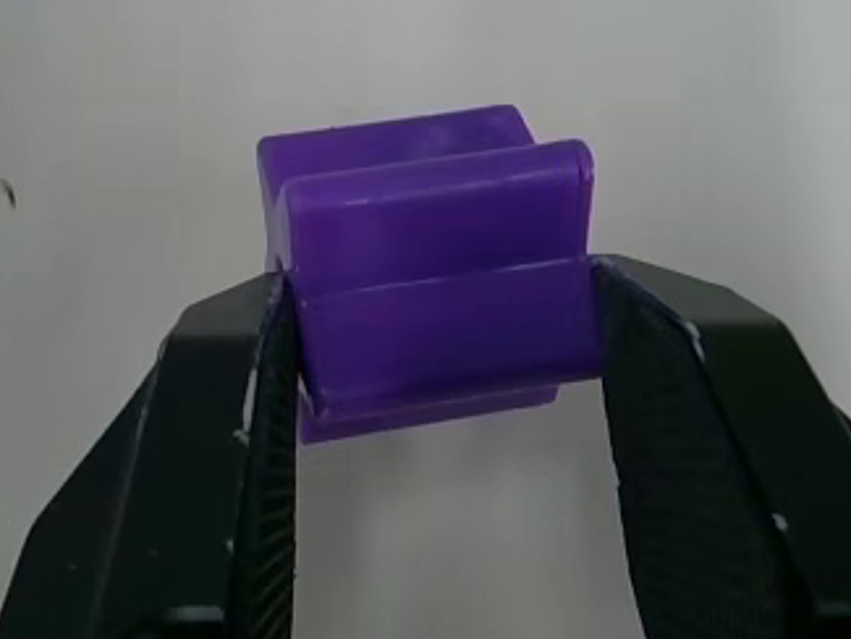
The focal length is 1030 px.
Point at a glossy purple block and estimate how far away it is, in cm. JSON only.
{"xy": [430, 237], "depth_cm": 9.5}
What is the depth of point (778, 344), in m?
0.073
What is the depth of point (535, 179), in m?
0.099
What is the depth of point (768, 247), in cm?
13.6
